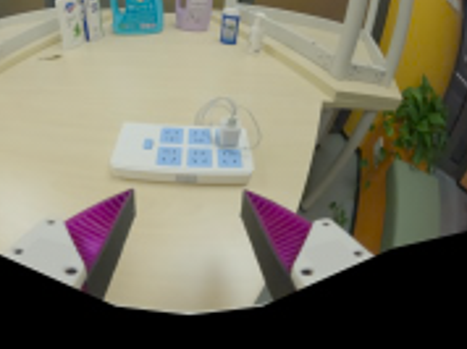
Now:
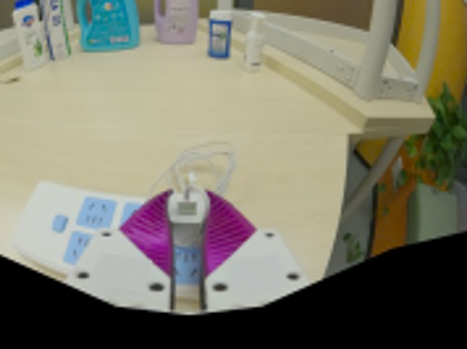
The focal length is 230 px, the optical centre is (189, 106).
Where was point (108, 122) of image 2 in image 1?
[157, 87]
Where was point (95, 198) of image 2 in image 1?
[168, 128]
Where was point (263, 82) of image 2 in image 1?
[262, 63]
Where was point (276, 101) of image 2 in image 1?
[271, 76]
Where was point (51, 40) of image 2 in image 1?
[88, 24]
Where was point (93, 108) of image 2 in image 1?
[141, 78]
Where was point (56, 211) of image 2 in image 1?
[143, 137]
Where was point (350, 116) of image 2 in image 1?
[324, 90]
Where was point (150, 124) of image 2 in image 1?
[188, 88]
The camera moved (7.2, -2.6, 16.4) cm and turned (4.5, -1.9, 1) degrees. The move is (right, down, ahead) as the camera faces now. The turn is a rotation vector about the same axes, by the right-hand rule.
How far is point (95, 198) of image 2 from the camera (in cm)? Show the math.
In image 1: (168, 128)
Lens distortion: too large to triangulate
Depth by eye ≈ 19.7 cm
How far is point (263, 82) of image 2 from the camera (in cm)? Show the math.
In image 1: (262, 63)
Lens distortion: small
Without the rotation = (262, 63) rotated by (-4.5, 1.9, -1) degrees = (269, 80)
Shift in x = 269 - 263 = 6 px, too small to triangulate
Depth by eye ≈ 44.9 cm
